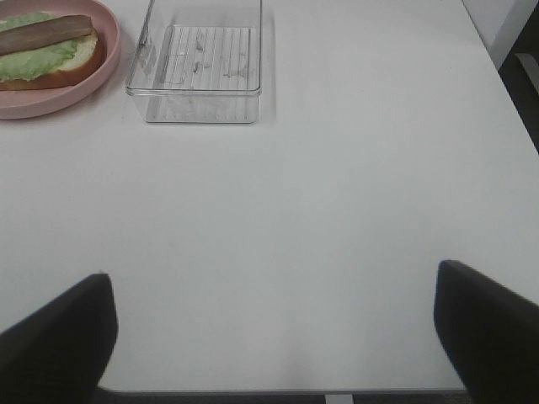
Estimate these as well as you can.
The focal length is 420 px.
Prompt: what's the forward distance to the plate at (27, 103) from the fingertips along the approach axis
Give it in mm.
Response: 330mm

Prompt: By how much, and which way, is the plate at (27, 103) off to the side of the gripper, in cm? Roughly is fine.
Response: 24cm left

